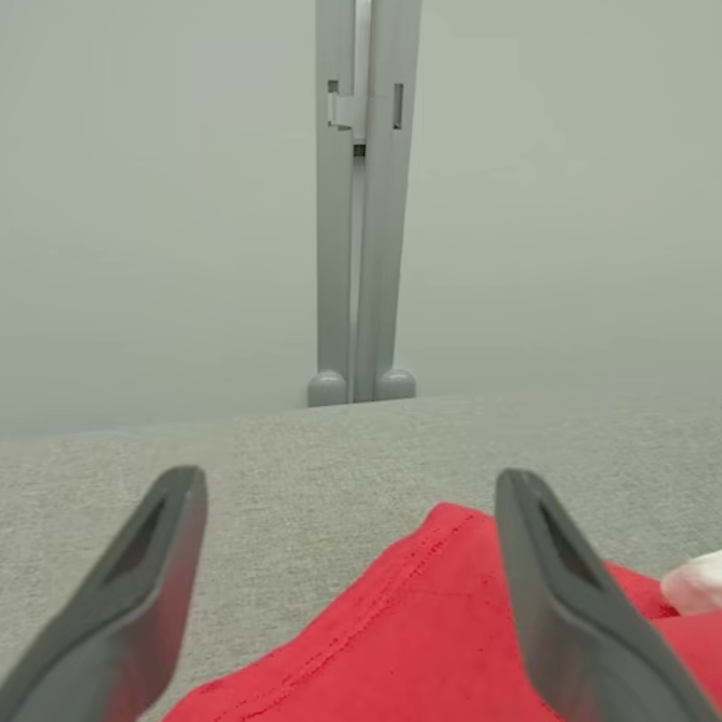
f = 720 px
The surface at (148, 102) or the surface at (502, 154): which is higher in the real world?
The surface at (148, 102).
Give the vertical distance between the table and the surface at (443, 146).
About 0.087 metres.
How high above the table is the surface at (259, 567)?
About 0.000 metres.
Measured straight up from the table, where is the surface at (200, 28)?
About 0.177 metres.
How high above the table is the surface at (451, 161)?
About 0.075 metres.
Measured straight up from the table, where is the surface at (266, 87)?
About 0.135 metres.
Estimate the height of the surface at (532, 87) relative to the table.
About 0.132 metres.
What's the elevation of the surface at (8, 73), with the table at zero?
About 0.152 metres.
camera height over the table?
About 0.190 metres.
